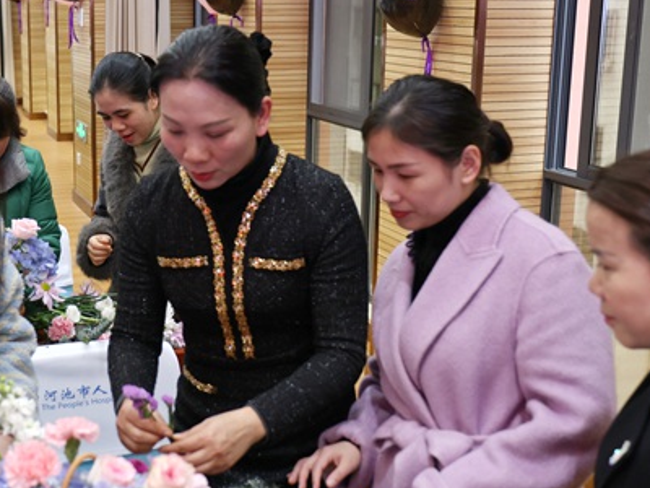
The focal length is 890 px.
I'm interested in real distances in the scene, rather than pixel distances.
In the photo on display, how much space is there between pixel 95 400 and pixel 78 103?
17.7 feet

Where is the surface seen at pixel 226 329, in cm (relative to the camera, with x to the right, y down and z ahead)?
(-17, 15, 152)

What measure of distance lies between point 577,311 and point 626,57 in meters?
2.10

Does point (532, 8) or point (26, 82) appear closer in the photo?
point (532, 8)

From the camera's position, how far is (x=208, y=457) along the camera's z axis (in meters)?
1.31

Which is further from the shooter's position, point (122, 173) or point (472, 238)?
point (122, 173)

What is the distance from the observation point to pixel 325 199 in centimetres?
150

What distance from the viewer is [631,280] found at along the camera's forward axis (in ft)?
3.77

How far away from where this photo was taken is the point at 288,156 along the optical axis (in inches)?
60.3

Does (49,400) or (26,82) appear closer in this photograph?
(49,400)

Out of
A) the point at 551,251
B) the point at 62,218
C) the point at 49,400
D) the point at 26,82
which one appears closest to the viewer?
the point at 551,251

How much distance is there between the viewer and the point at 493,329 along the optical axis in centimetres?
141

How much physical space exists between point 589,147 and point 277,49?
2078 mm

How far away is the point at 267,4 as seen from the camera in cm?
478

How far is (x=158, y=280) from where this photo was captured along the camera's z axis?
157cm

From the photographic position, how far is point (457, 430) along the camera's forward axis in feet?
4.81

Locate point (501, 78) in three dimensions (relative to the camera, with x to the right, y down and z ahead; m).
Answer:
(0.63, -0.60, 3.30)

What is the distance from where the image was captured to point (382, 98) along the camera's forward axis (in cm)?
153

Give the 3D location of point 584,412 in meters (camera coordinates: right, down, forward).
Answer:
(0.36, 0.24, 1.35)

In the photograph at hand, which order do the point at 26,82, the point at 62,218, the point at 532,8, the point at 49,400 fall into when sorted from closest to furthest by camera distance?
1. the point at 49,400
2. the point at 532,8
3. the point at 62,218
4. the point at 26,82

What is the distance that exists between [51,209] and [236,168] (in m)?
1.63

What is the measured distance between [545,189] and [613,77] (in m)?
0.48

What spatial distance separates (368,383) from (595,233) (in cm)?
61
